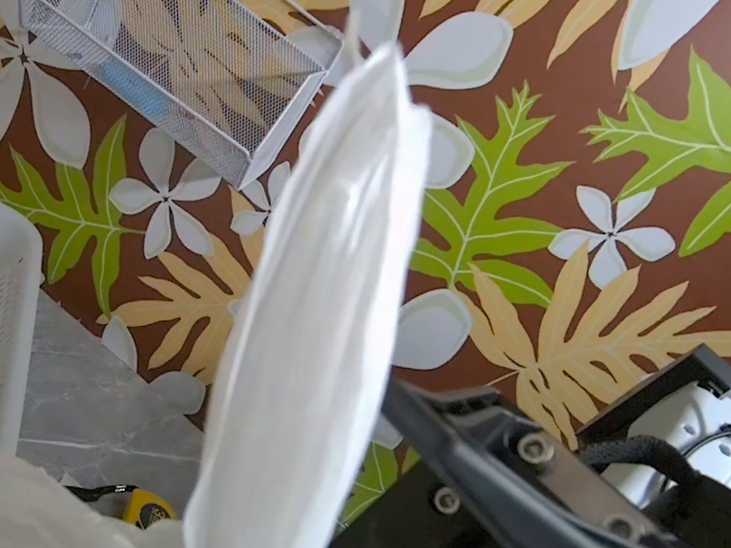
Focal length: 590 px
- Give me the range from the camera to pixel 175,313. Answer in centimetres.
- 72.1cm
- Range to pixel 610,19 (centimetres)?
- 62.0cm
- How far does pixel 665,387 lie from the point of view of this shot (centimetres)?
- 44.2cm
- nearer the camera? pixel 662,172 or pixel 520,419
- pixel 520,419
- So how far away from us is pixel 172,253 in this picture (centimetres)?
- 69.8cm
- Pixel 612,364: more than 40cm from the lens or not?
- yes
